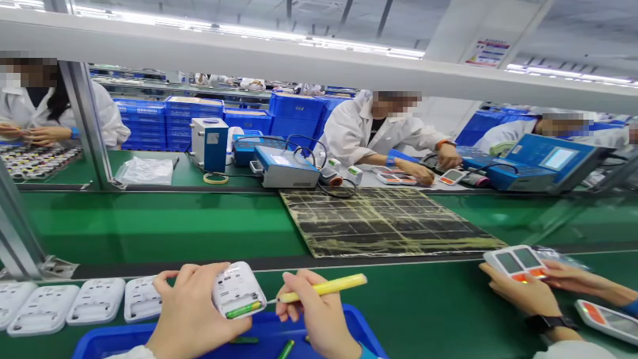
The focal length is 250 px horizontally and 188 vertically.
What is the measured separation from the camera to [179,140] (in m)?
2.585

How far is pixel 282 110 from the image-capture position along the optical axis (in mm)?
2699

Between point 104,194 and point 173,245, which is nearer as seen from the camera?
point 104,194

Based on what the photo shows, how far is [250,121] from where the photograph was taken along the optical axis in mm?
2576

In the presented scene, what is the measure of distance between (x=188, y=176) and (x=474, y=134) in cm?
478.0

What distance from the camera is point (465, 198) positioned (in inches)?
59.79

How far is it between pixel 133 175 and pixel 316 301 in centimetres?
72.7

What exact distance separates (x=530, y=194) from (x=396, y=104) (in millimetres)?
870

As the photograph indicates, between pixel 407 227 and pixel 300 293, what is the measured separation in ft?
1.813

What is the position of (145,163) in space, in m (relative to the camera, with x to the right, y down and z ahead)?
(-0.623, -0.073, 0.775)

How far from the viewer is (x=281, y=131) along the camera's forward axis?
284.6 cm

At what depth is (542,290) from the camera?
0.603 metres

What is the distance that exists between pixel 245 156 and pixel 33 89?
2.785 ft

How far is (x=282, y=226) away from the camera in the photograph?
70.1 centimetres

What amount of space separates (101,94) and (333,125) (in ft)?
3.326

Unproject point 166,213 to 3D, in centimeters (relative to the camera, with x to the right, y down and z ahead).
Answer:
(-47.0, 14.5, 69.2)

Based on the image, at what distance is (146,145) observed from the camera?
2.546m

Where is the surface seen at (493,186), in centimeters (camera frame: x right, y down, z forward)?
(73.5, 3.4, 136.4)

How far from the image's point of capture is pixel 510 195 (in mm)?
1443
